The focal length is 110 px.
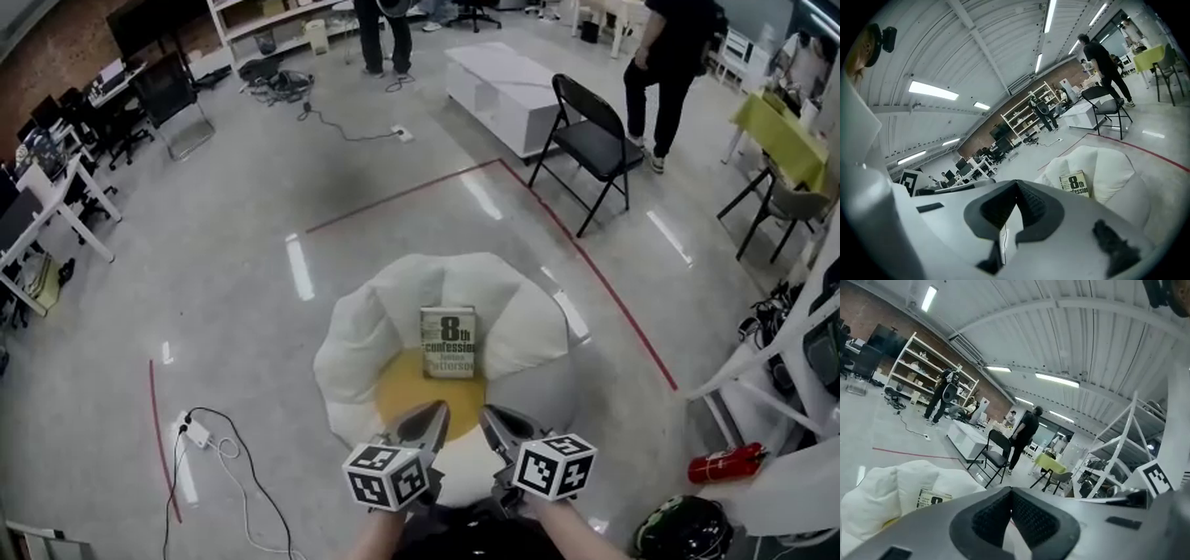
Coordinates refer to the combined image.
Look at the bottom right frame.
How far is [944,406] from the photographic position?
2.522 meters

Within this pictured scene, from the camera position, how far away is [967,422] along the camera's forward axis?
4.902 metres

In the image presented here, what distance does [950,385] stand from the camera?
2378mm

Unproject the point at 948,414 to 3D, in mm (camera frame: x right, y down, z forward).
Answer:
(-2738, -279, 4028)

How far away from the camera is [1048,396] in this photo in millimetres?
4874

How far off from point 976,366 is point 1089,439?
6.882 meters

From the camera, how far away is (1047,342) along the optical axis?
2214mm

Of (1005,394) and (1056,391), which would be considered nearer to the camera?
(1056,391)

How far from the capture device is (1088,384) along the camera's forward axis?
8.279ft

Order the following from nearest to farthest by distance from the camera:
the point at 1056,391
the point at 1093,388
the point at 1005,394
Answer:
the point at 1093,388
the point at 1056,391
the point at 1005,394

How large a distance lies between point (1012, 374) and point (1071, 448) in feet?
15.429

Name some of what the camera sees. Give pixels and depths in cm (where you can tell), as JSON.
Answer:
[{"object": "seat", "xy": [881, 491]}, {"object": "book", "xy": [933, 500], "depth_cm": 36.5}]

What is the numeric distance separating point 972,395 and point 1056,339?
14.104 feet

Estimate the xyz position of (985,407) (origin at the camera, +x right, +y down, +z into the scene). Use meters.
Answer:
(-1.599, -0.737, 5.755)

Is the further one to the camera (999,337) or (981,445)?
(999,337)

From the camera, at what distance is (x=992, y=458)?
58.41 inches

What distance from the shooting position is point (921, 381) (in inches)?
122.30

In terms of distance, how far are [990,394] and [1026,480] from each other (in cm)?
498.1
